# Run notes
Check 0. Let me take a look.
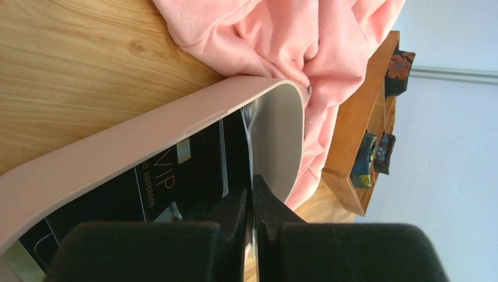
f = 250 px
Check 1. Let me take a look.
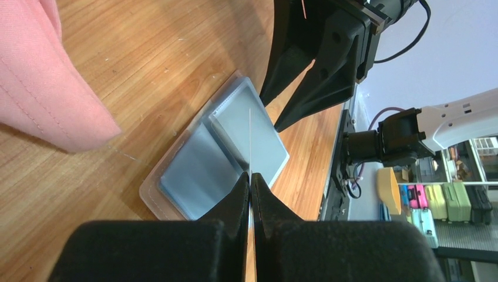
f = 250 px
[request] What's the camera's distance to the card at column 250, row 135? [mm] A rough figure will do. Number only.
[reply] 221
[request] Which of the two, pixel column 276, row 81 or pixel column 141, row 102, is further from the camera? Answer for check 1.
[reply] pixel column 276, row 81
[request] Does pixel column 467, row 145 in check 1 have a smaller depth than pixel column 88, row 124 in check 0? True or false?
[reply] false
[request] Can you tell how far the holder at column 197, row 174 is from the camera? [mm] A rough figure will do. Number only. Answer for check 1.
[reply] 175
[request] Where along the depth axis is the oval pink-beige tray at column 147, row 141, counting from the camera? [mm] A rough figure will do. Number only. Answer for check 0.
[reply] 100
